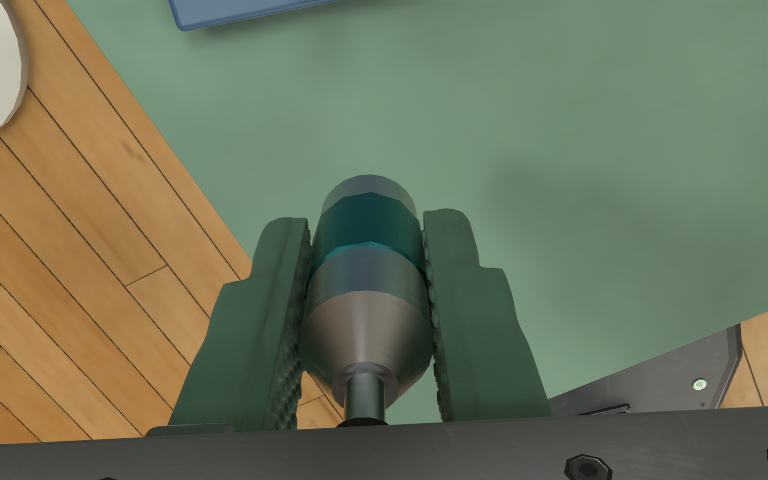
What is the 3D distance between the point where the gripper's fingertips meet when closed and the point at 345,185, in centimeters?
1.9

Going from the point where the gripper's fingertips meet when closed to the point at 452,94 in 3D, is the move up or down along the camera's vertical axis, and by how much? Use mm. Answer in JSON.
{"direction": "up", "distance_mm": 61}

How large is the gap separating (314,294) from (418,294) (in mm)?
20

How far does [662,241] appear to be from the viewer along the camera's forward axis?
0.306 meters

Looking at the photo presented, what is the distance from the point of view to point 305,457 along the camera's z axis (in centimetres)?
7.3

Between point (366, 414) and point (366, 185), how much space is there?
74mm

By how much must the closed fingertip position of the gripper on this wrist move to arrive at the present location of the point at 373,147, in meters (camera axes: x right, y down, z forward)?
(0.000, -0.041, 0.119)

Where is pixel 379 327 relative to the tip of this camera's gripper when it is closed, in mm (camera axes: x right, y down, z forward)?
(3, 13, -43)

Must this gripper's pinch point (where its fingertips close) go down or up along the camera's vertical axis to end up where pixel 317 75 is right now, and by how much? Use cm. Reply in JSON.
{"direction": "up", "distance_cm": 6.8}

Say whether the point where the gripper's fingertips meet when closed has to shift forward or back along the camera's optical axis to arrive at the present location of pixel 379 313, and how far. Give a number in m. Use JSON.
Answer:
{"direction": "back", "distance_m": 0.042}

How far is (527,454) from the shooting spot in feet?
0.234

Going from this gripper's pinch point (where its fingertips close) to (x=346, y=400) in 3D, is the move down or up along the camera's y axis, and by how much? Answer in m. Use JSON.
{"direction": "down", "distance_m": 0.025}

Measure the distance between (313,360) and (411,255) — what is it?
0.033m

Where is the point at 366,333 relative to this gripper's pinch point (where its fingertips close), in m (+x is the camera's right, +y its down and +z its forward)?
(0.001, 0.014, -0.044)

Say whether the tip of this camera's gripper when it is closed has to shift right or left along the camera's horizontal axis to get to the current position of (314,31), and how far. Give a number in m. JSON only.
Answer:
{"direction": "left", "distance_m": 0.023}

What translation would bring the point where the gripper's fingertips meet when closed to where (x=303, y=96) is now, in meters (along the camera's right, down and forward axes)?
(-0.029, -0.061, 0.109)

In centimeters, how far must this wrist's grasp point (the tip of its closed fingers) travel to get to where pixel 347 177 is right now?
12.9

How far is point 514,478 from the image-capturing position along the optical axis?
0.069m

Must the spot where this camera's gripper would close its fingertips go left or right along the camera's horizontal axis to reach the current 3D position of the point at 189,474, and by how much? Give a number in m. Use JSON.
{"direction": "left", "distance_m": 0.017}

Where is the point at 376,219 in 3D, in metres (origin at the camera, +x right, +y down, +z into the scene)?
(-0.002, -0.005, 0.150)
